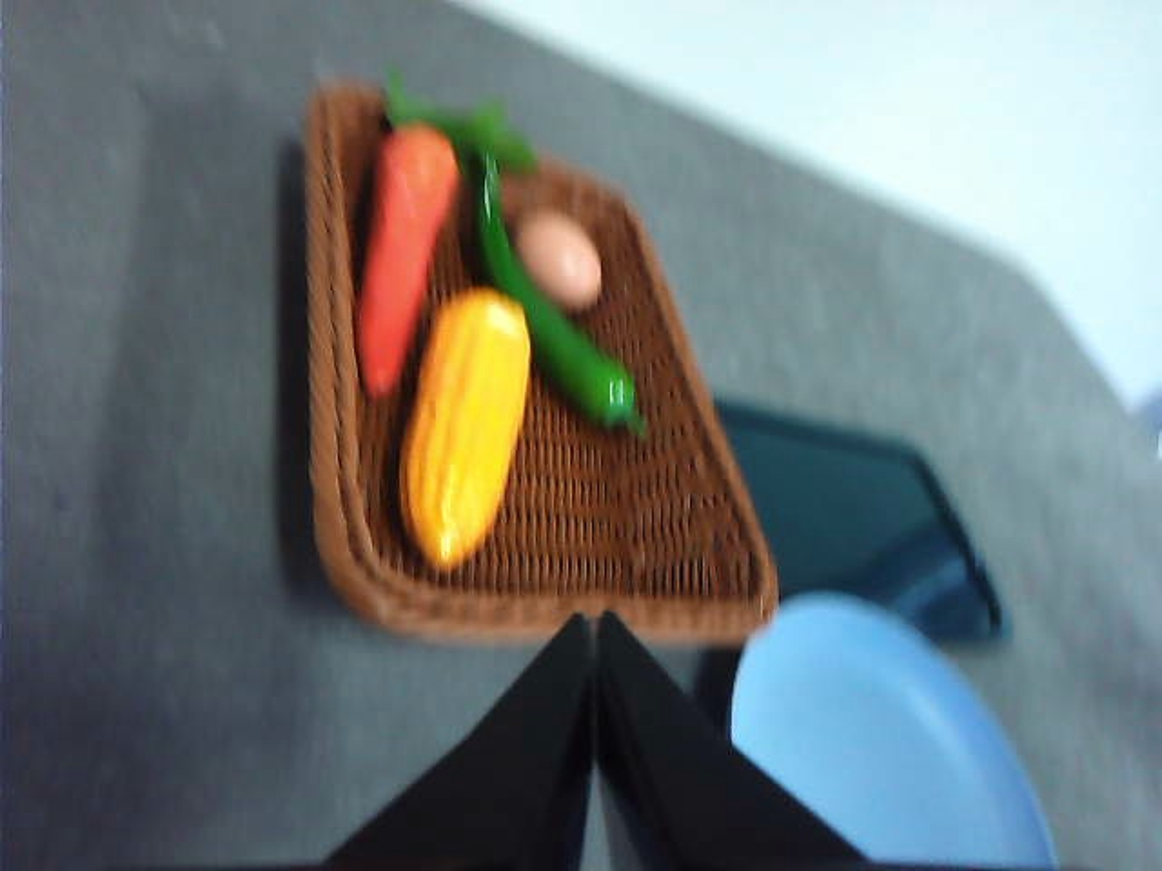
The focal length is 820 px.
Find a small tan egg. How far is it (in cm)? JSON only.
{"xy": [558, 260], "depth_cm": 45.0}
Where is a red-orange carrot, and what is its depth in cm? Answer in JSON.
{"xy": [402, 253], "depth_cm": 37.4}
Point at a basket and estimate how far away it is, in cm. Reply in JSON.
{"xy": [672, 527], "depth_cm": 38.9}
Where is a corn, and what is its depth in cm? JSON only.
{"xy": [465, 429], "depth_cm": 32.5}
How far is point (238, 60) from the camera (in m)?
0.479
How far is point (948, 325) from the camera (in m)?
0.846
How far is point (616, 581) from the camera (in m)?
0.382
